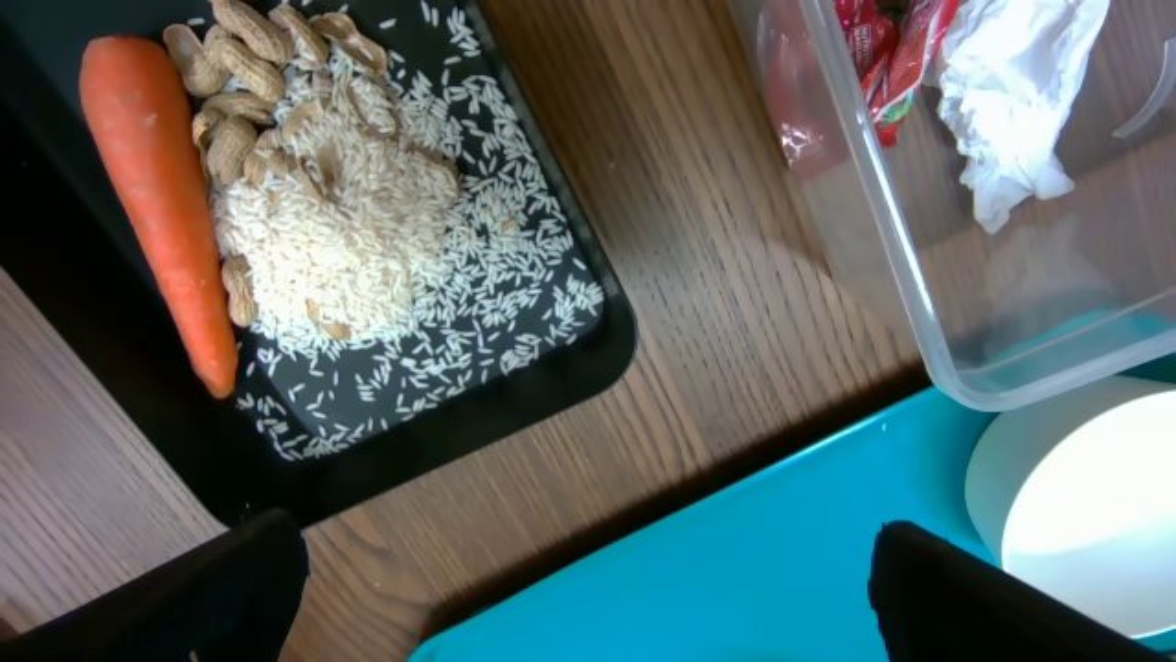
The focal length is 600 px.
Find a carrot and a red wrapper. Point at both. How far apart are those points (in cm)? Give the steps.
Carrot: pixel (164, 203), depth: about 21.2 cm
Red wrapper: pixel (879, 45), depth: about 20.4 cm
Offset in the image plane: about 25.8 cm
Depth offset = 21.2 - 20.4 = 0.8 cm
Distance = sqrt(offset in the image plane^2 + depth offset^2) = sqrt(25.8^2 + 0.8^2) = 25.8 cm
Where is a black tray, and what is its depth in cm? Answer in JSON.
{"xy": [572, 368], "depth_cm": 25.5}
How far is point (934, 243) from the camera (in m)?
0.254
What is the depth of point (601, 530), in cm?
29.5
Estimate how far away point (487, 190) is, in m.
0.236
